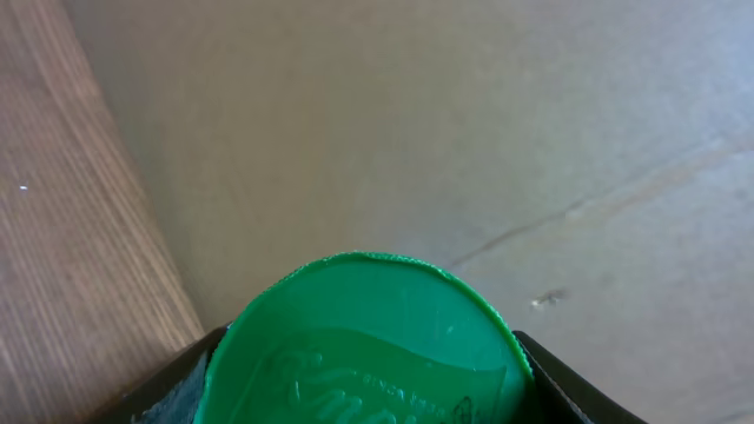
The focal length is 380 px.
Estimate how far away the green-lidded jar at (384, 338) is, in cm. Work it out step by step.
Real size ≈ 5.7 cm
Endpoints: (224, 338), (514, 338)
Apparent size = 514 - 224 = 290 px
Distance = focal length · real size / apparent size = 380 · 5.7 / 290 = 7.5 cm
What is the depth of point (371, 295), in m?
0.076
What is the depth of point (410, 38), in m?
0.257
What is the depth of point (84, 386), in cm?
18.6
